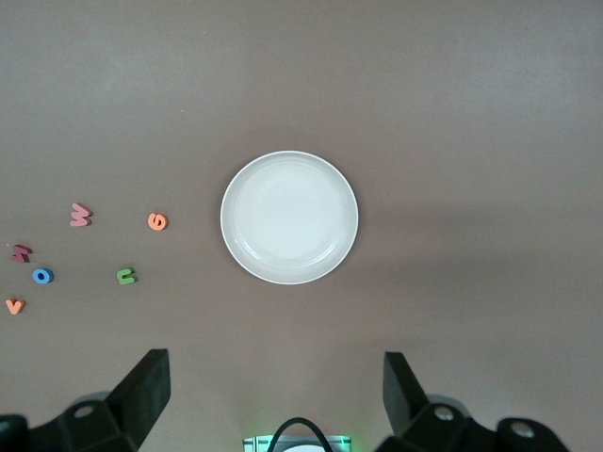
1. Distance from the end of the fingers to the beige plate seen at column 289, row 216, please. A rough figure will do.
approx. 0.39 metres
